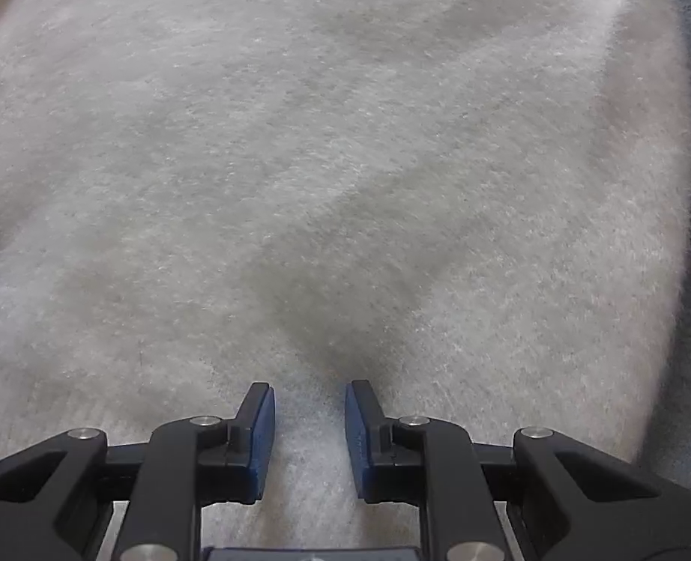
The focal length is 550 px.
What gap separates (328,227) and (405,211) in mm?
27

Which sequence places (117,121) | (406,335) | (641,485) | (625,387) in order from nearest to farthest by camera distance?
(641,485) < (625,387) < (406,335) < (117,121)

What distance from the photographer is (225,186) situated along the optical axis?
20.6cm

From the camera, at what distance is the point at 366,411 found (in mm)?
114

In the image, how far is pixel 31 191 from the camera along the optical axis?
0.766ft

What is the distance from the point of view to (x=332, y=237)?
18.7 centimetres

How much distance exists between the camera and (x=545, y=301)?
0.16m

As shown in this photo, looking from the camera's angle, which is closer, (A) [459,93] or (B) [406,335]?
(B) [406,335]

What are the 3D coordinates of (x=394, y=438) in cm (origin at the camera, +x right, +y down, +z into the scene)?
(0.9, 3.0, 10.2)

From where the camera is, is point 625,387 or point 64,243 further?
point 64,243

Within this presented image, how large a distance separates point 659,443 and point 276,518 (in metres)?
0.11

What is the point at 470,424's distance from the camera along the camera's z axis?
5.99 inches

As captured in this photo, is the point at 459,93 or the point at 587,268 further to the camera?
the point at 459,93

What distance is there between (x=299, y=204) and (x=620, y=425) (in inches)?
5.01

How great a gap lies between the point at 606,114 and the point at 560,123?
1.8cm

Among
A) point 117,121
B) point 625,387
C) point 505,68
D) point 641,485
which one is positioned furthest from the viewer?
point 117,121

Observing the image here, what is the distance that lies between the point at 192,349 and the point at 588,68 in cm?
17.7

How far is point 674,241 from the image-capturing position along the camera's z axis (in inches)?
6.05

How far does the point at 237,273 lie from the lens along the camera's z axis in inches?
7.49

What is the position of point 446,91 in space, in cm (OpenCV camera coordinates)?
(3.9, -7.1, 20.1)

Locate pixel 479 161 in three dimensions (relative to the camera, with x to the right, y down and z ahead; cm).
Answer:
(4.6, -4.1, 18.6)

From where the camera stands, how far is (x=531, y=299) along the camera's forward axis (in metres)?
0.16

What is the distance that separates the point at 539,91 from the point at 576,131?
0.02 metres
